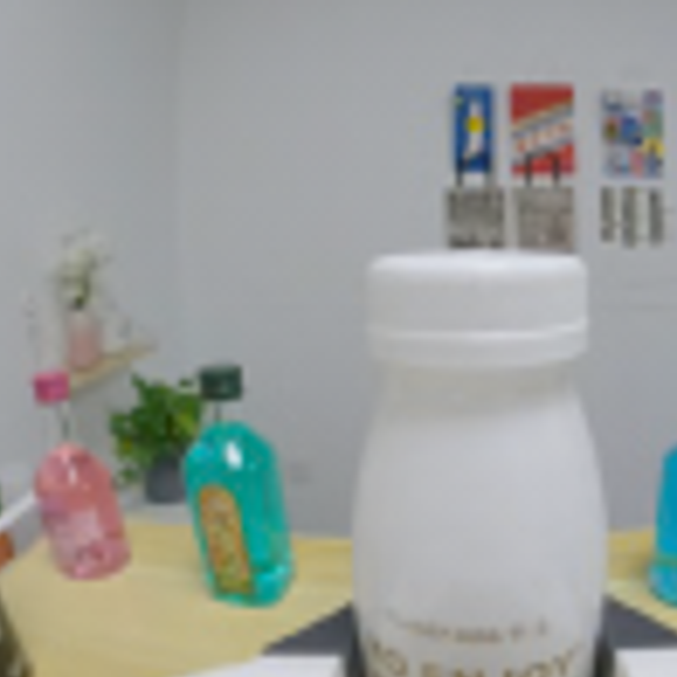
(1) What distance separates the spot at 563,203 from the camera?
[A] 3.75 meters
[B] 1.77 meters
Solution: B
(2) What distance is the spot at 300,424 from the camera at?
[A] 2.12 meters
[B] 1.06 meters
Solution: A
(3) How far is the spot at 528,93 from where the picture was taken?
[A] 1.73 meters
[B] 2.46 meters
[C] 0.85 meters
[D] 1.21 meters
Solution: A
